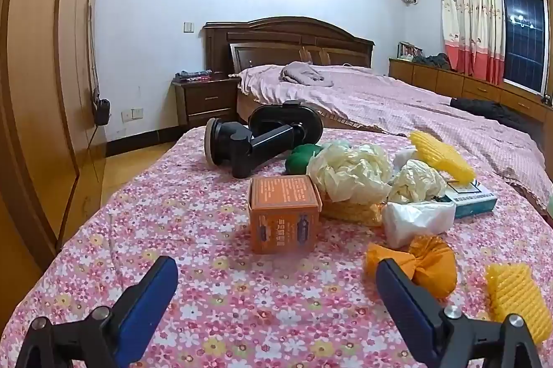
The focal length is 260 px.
Query: To make the centring error on the white plastic bag at pixel (404, 221) worse, should the camera be rotated right or left?
Result: Left
Query: Which way should the wrist camera pan, right or left, to push the white plastic bag at pixel (404, 221) out of the image soonest?
Result: Left
